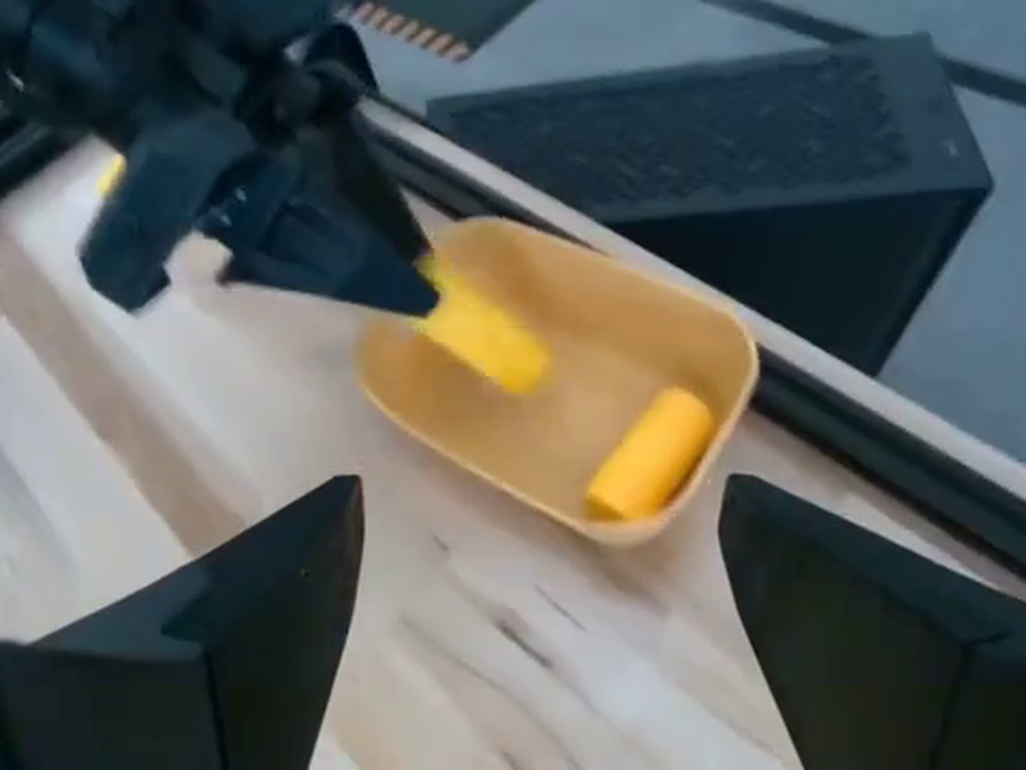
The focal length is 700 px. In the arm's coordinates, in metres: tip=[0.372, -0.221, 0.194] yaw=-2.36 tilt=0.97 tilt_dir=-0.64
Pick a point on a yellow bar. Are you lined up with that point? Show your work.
Yellow bar: pixel (479, 341)
Spot straight below the gripper: (617, 716)
Offset right in the image: about -0.041 m
Offset up in the image: about 0.141 m
Image right, in the arm's axes = (cos(yaw), sin(yaw)) = (cos(-2.36), sin(-2.36)) = (-0.710, -0.704)
Image up, in the arm's axes = (-sin(yaw), cos(yaw)) = (0.704, -0.710)
Move = offset right * image right + offset up * image up = -0.041 * (-0.710, -0.704) + 0.141 * (0.704, -0.710) = (0.128, -0.071) m
New position = tip + move = (0.372, -0.221) + (0.128, -0.071) = (0.500, -0.292) m
Length of the move = sqrt(0.128^2 + (-0.071)^2) = 0.146 m
Lined up (within 0.02 m)? 0.146 >= 0.02, so no
